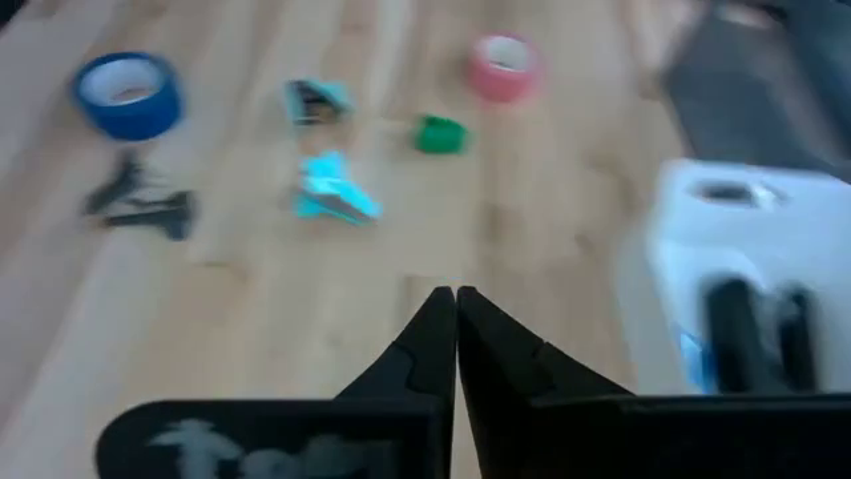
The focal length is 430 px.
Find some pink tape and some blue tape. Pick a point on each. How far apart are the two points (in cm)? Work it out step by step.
Pink tape: at (507, 60), depth ≈ 36.5 cm
Blue tape: at (137, 119), depth ≈ 28.0 cm
Difference in the image plane ≈ 26.8 cm
Depth difference = 36.5 - 28.0 = 8.5 cm
Distance = √(difference in the image plane² + depth difference²) = √(26.8² + 8.5²) = 28.1 cm
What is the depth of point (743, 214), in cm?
28.6
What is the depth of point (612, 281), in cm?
29.3
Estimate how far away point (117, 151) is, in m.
0.29
